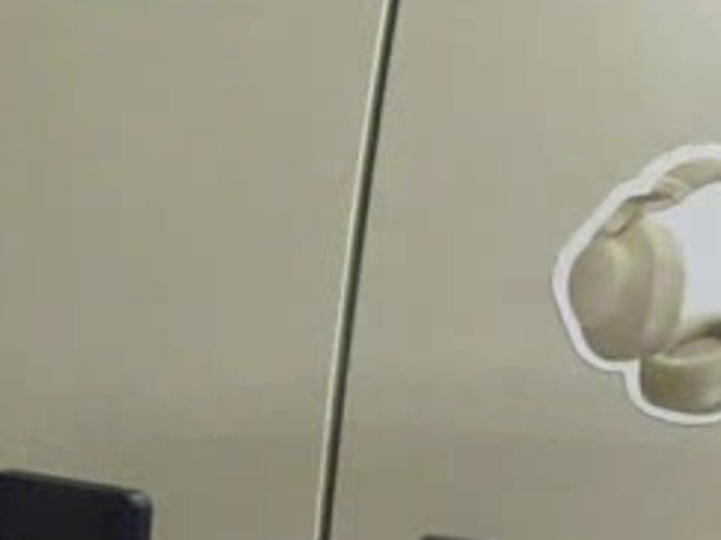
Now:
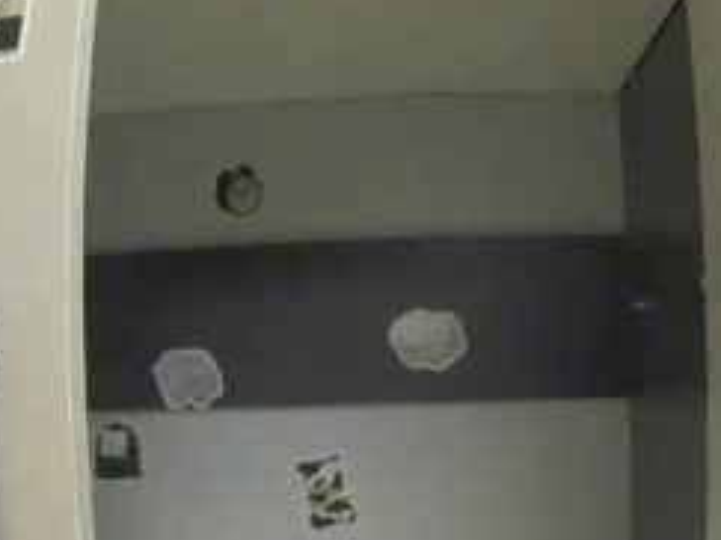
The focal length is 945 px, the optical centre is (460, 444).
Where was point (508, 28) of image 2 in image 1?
hidden
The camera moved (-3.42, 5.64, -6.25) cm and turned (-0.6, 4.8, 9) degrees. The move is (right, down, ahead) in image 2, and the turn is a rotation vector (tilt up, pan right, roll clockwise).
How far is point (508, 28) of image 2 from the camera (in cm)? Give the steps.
Same point in image 1: hidden, so can't triangulate
Depth by eye ~ 47.9 cm
